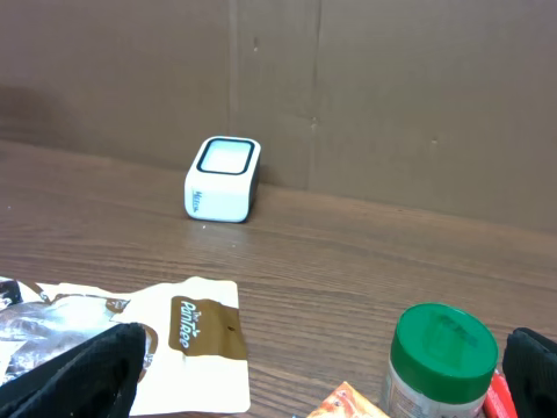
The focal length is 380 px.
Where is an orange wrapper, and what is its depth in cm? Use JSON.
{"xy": [351, 400], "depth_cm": 26.2}
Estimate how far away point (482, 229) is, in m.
0.574
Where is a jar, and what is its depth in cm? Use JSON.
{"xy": [443, 344], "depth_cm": 24.4}
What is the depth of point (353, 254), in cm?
47.9
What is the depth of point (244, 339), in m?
0.335
